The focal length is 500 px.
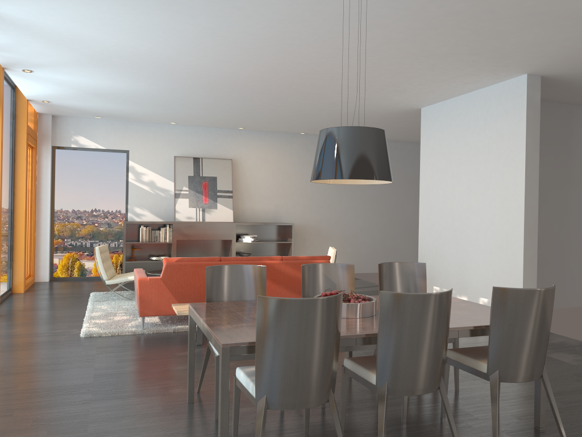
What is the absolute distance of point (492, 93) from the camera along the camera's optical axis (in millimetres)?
6755

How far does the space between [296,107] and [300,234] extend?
366 centimetres

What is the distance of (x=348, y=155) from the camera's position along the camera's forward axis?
321 centimetres

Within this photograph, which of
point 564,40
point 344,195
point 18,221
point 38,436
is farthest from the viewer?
point 344,195

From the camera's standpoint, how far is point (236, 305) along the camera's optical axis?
363cm

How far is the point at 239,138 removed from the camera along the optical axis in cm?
1085

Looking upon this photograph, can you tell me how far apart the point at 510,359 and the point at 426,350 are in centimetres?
64

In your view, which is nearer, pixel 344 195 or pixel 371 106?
pixel 371 106

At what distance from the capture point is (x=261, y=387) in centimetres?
255

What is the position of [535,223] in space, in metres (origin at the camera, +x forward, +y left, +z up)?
(6.26, -3.04, -0.11)

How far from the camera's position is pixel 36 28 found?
16.3 feet

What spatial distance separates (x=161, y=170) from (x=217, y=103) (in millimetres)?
2703

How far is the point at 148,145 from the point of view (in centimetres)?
1022

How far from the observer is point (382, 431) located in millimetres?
2719

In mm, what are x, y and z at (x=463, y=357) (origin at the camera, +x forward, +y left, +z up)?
(3276, -1121, -932)

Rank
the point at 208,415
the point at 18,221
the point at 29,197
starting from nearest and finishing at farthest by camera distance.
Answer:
the point at 208,415, the point at 18,221, the point at 29,197

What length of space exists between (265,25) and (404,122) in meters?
5.41

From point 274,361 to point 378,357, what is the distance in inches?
24.9

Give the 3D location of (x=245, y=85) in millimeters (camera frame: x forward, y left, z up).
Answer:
(7005, 628, 1791)

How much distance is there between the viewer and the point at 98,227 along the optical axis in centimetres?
999

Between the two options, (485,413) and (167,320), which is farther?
(167,320)

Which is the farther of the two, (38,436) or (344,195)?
(344,195)

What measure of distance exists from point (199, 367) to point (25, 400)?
54.5 inches
